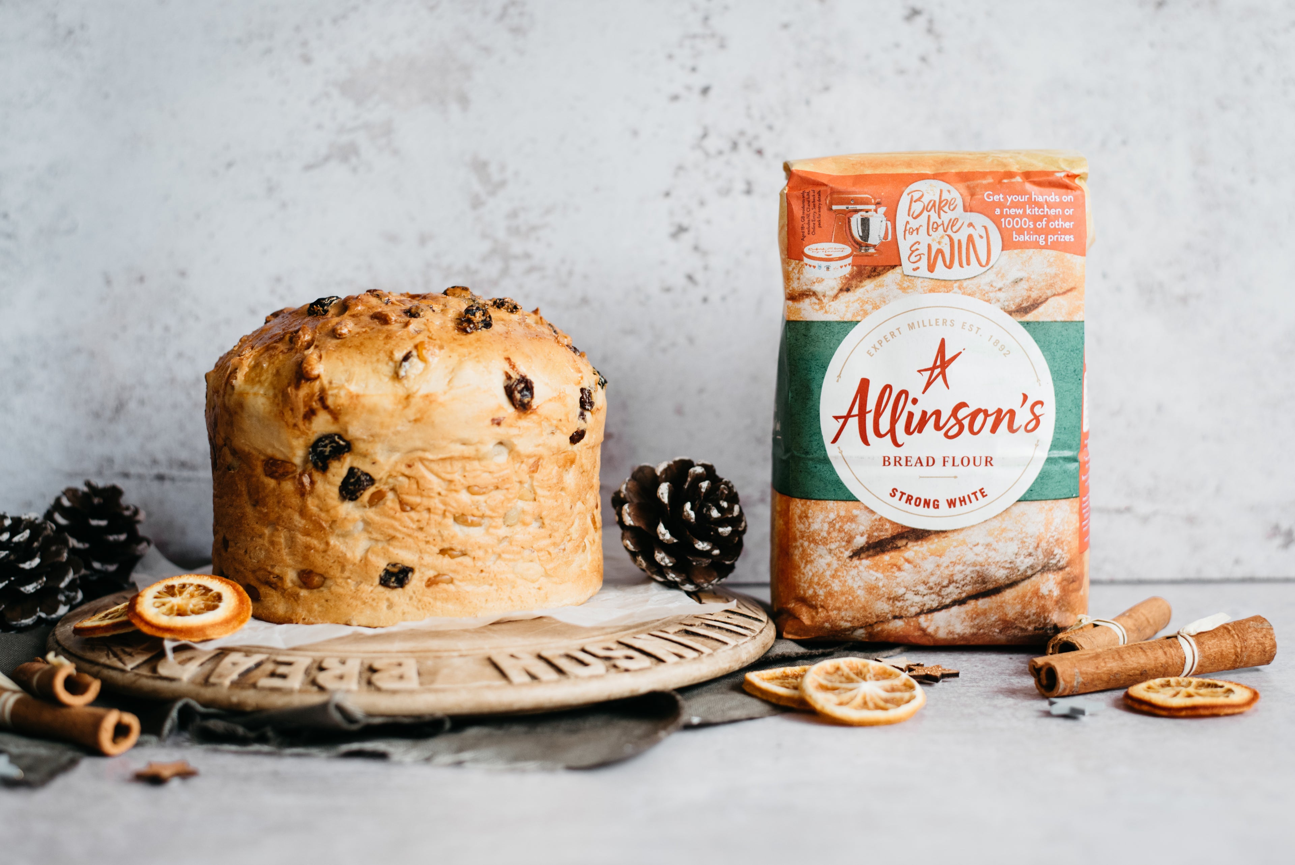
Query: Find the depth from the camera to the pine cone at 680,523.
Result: About 21.4 inches
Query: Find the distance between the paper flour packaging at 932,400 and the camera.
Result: About 20.0 inches
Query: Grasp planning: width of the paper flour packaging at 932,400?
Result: About 5.2 inches
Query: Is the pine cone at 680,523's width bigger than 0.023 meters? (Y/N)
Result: Y
